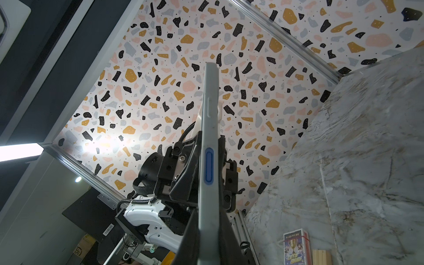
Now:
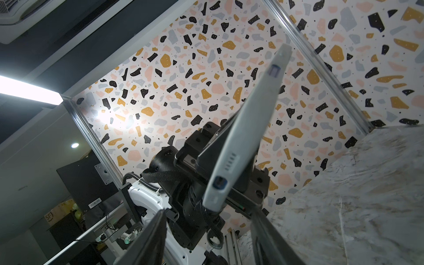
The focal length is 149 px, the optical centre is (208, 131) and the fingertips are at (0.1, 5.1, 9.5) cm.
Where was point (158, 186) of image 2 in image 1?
[149, 198]
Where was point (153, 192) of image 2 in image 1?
[145, 205]
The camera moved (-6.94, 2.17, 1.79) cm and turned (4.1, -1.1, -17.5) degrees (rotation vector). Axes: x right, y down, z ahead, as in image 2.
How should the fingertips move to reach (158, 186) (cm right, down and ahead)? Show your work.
Same point in image 1: (149, 198)
Lens distortion: small
With the camera's turn undone = (149, 198) rotated by (-4.1, 1.1, 17.5) degrees = (131, 189)
Parallax in x = 131 - 158 = -27 px
Pixels from centre = 131 - 208 = -77 px
Depth = (focal length * move right - pixels from centre * move ahead) / parallax = (149 * (-6.94) - (-77) * 1.79) / (-27) = (-1034.06 - (-137.83)) / (-27) = -896.23 / (-27) = 33.2 cm
Right of the camera ~ -11.3 cm
Down from the camera ~ 11.5 cm
From the fingertips = (right, down, depth) - fingertips = (-11.3, 11.5, 33.2) - (0.1, 5.1, 9.5) = (-11.4, 6.4, 23.7) cm
Between the fingers? no
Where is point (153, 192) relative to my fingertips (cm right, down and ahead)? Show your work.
Same point in image 1: (145, 205)
Lens distortion: small, but non-square pixels can throw off triangulation
Depth ~ 32.4 cm
Right of the camera ~ -12.1 cm
Down from the camera ~ 12.3 cm
From the fingertips = (right, down, depth) - fingertips = (-12.1, 12.3, 32.4) - (0.1, 5.1, 9.5) = (-12.2, 7.2, 22.9) cm
Between the fingers? no
